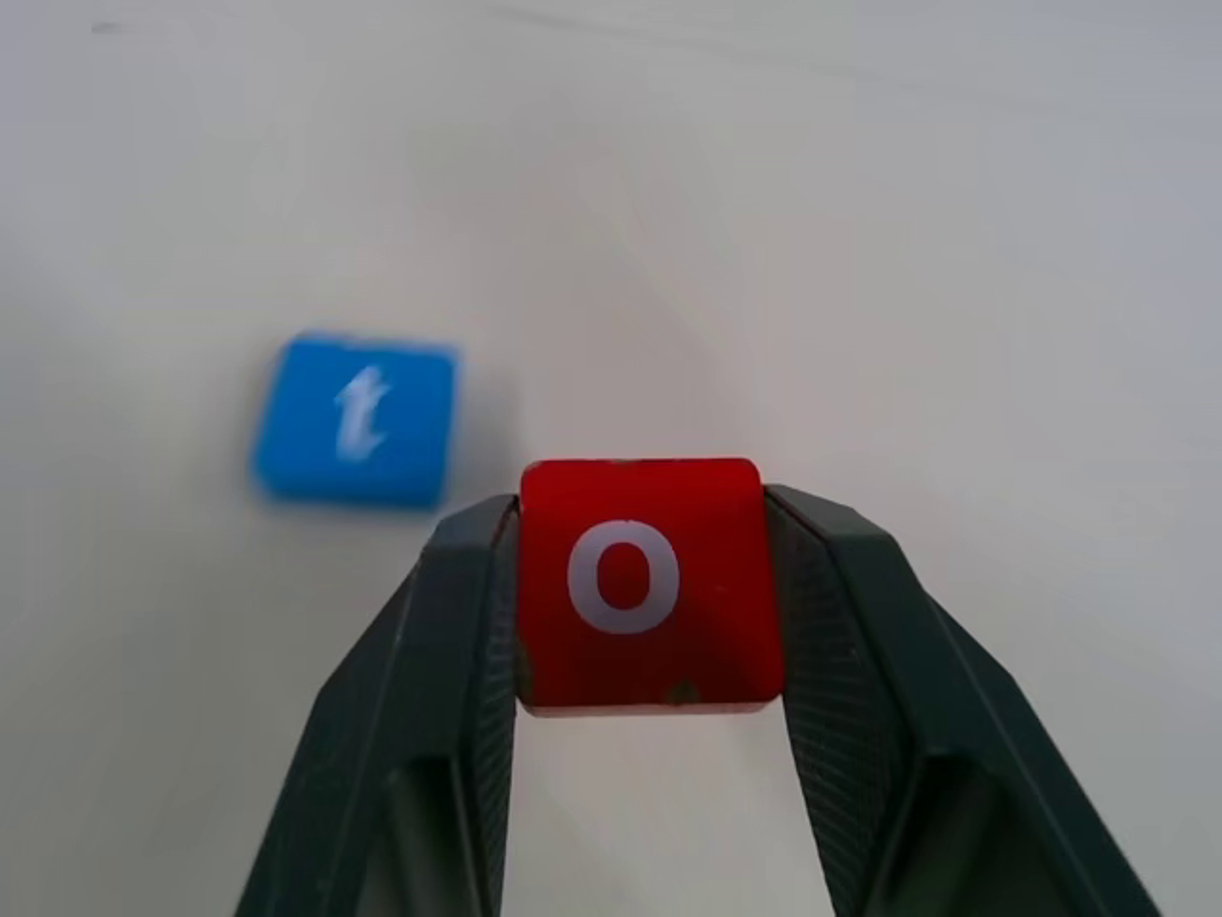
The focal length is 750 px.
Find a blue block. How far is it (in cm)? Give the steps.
Pixel: (358, 415)
Endpoints: (266, 412), (449, 432)
Apparent size = sqrt((449 - 266)^2 + (432 - 412)^2) = 184 px
Real size ≈ 3.3 cm
Distance from the camera = focal length * real size / apparent size = 750 * 3.3 / 184 = 13.5 cm
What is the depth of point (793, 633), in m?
0.085
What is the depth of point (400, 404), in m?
0.140
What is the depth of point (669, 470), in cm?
9.9
